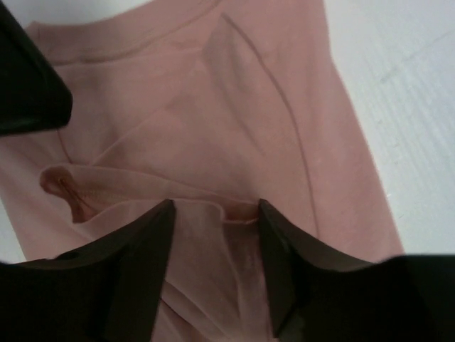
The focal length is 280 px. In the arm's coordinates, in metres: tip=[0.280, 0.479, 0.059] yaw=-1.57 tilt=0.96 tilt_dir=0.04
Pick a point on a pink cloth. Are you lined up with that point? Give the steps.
Pink cloth: pixel (214, 236)
Going straight down, the gripper lands at: (218, 205)
Offset right in the picture ~ -0.002 m
Offset up in the picture ~ -0.018 m
Picture right, in the arm's axes = (cos(yaw), sin(yaw)) = (cos(-1.57), sin(-1.57)) = (0.001, -1.000)
Picture up, in the arm's axes = (-sin(yaw), cos(yaw)) = (1.000, 0.001)
Move = offset right * picture right + offset up * picture up = -0.002 * (0.001, -1.000) + (-0.018) * (1.000, 0.001) = (-0.018, 0.002) m
New position = tip + move = (0.280, 0.479) + (-0.018, 0.002) = (0.262, 0.481) m
Distance to move = sqrt((-0.018)**2 + 0.002**2) = 0.018 m
Lined up (within 0.02 m)? 0.018 < 0.02, so yes
